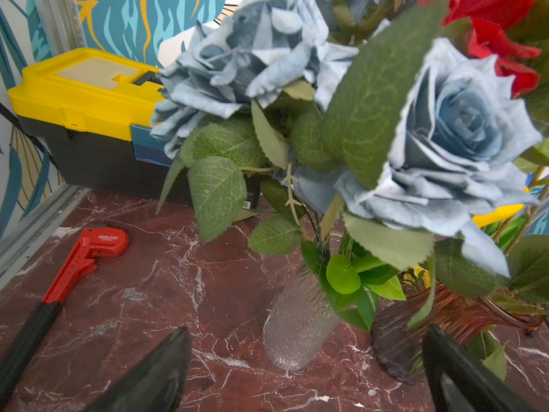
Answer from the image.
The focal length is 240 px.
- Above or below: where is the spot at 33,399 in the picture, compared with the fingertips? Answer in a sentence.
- The spot at 33,399 appears below the fingertips in the picture.
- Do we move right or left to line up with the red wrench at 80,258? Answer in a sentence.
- It's left for the red wrench at 80,258.
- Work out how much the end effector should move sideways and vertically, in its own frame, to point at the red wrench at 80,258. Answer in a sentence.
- It's 31.3 cm left and 12.5 cm down in the gripper's frame.
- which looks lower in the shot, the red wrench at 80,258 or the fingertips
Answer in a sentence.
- In the shot, the fingertips appear lower than the red wrench at 80,258.
